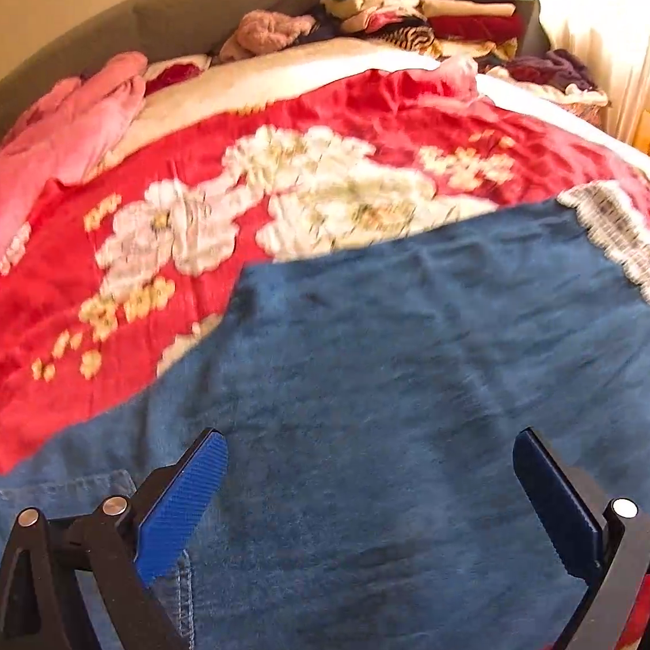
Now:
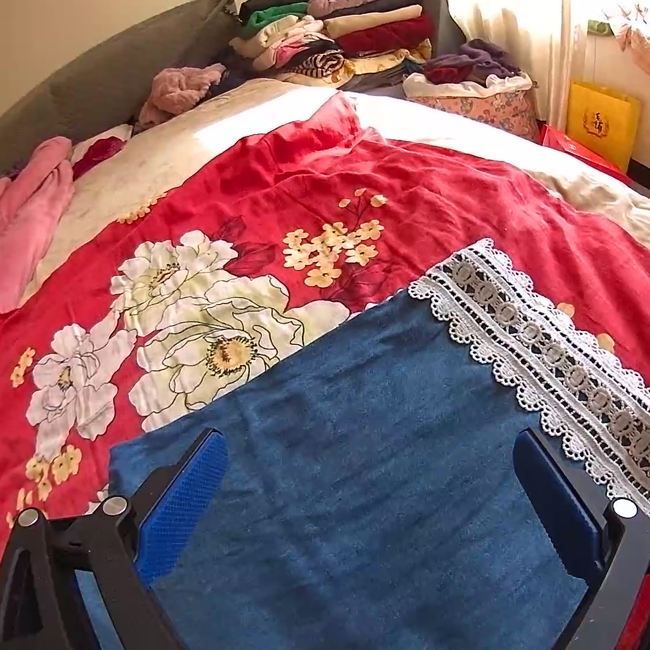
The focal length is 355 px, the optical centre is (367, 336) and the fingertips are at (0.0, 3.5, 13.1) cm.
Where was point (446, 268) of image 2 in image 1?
[587, 190]
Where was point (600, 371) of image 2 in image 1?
out of view
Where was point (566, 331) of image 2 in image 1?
out of view
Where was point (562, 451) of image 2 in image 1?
out of view
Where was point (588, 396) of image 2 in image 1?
out of view
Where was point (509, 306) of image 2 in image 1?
[631, 229]
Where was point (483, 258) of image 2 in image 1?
[612, 192]
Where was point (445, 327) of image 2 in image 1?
[586, 232]
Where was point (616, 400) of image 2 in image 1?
out of view
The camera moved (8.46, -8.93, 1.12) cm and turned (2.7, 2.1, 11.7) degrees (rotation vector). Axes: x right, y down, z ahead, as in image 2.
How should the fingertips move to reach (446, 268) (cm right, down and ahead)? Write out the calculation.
In image 1: (587, 190)
Lens distortion: too large to triangulate
Estimated depth ≈ 22.1 cm
Right of the camera ≈ 5.1 cm
Down from the camera ≈ -4.3 cm
From the fingertips = (right, down, depth) - fingertips = (5.1, -4.3, 22.1) - (0.0, 3.5, 13.1) = (5.1, -7.8, 9.0) cm
If I closed now, would that point be between the fingertips? no
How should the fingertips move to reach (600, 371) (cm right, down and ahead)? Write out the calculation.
In image 1: out of view, so can't triangulate
Estimated depth ≈ 16.8 cm
Right of the camera ≈ 13.1 cm
Down from the camera ≈ 2.0 cm
From the fingertips = (right, down, depth) - fingertips = (13.1, 2.0, 16.8) - (0.0, 3.5, 13.1) = (13.1, -1.5, 3.7) cm
If I closed now, would that point be between the fingertips? no
